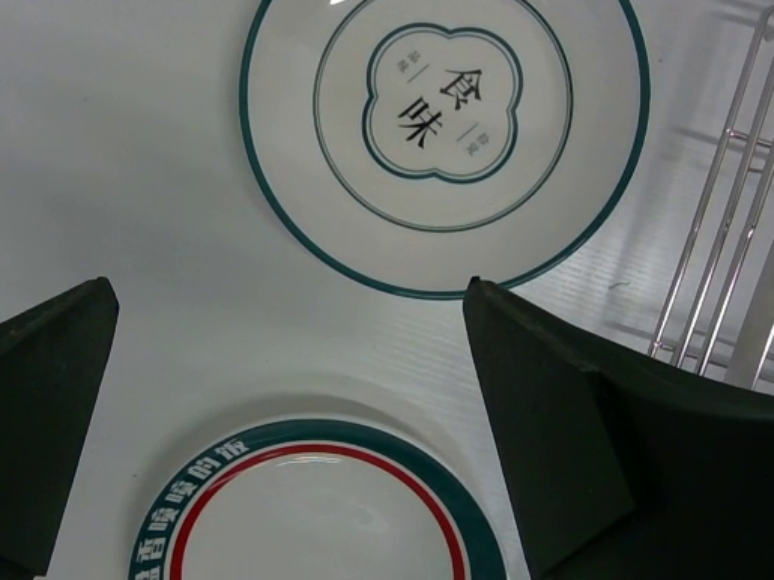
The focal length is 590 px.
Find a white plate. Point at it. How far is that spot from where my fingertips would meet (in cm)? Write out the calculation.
Where the fingertips would meet: pixel (286, 293), depth ≈ 14.9 cm
White plate: pixel (447, 65), depth ≈ 30.3 cm
Ahead = object depth - fingertip depth = 30.3 - 14.9 = 15.4 cm
Right of the fingertips ≈ 7.5 cm
Down from the fingertips ≈ -9.8 cm
Straight-line distance = √(ahead² + right² + down²) = √(15.4² + 7.5² + (-9.8)²) = 19.7 cm
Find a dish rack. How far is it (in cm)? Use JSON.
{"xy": [737, 370], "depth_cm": 21.8}
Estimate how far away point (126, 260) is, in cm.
31.6
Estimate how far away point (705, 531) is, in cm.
6.4
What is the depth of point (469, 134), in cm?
30.4
